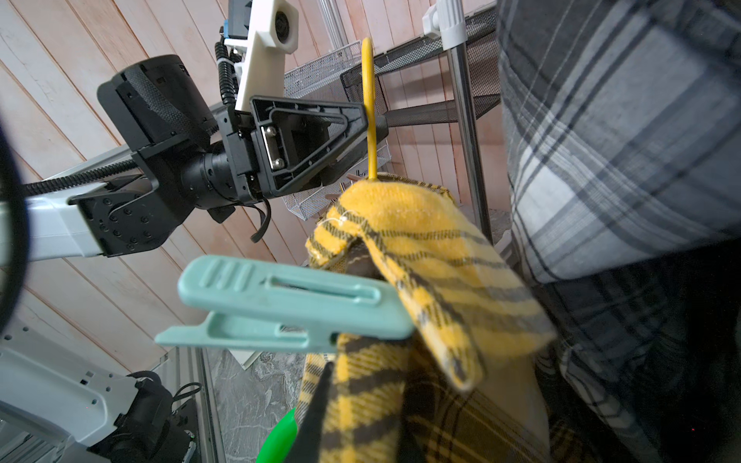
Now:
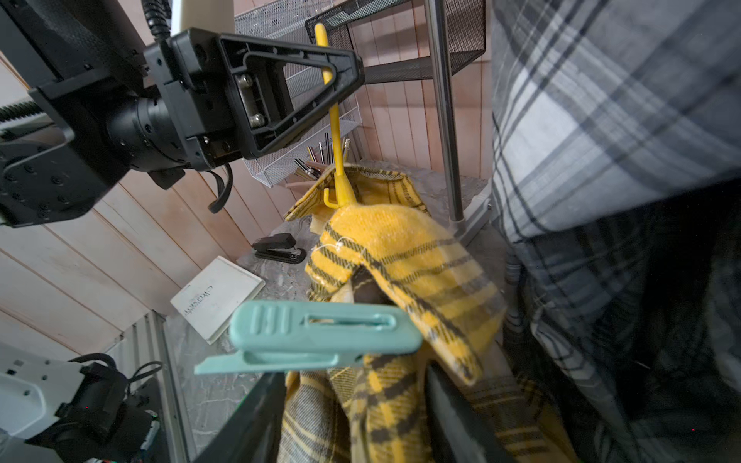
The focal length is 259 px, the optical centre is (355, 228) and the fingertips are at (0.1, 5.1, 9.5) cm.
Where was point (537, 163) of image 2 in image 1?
[545, 221]
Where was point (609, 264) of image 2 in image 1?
[632, 309]
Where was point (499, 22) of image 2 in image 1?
[507, 107]
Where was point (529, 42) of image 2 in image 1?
[531, 127]
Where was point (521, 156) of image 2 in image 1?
[532, 214]
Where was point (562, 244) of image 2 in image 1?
[580, 289]
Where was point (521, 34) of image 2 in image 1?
[524, 120]
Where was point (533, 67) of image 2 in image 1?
[535, 146]
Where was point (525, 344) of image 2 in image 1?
[559, 387]
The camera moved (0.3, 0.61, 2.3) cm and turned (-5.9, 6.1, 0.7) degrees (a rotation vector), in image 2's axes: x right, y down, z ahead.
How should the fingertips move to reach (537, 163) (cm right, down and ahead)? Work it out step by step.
In image 1: (545, 221)
Lens distortion: small
Without the rotation = (545, 221) rotated by (5.9, -6.1, -0.7) degrees = (507, 193)
Parallax in x = 507 - 537 = -30 px
Pixels from centre = 507 - 355 = 152 px
Depth = (focal length * move right - pixels from centre * move ahead) / parallax = (259 * 0.3 - 152 * 2.3) / (-30) = (77.7 - 349.6) / (-30) = -271.9 / (-30) = 9.1 cm
Right of the camera ~ 6.4 cm
Down from the camera ~ -2.1 cm
Offset = (right, down, depth) - fingertips = (6.4, -2.1, 9.1) - (0.1, 5.1, 9.5) = (6.3, -7.2, -0.4) cm
Would closing now pinch that exact spot? no
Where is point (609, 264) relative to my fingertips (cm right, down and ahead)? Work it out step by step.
In image 1: (632, 309)
Lens distortion: small
Without the rotation = (632, 309) rotated by (5.9, -6.1, -0.7) degrees = (574, 271)
Parallax in x = 574 - 609 = -35 px
Pixels from centre = 574 - 355 = 219 px
Depth = (focal length * move right - pixels from centre * move ahead) / parallax = (259 * 0.3 - 219 * 2.3) / (-35) = (77.7 - 503.7) / (-35) = -426 / (-35) = 12.2 cm
Right of the camera = (x - centre x) * depth / focal length = (609 - 355) * 12.2 / 259 = 12.0 cm
Down from the camera = (y - centre y) * depth / focal length = (264 - 228) * 12.2 / 259 = 1.7 cm
Offset = (right, down, depth) - fingertips = (12.0, 1.7, 12.2) - (0.1, 5.1, 9.5) = (11.9, -3.4, 2.7) cm
Would closing now pinch that exact spot? no
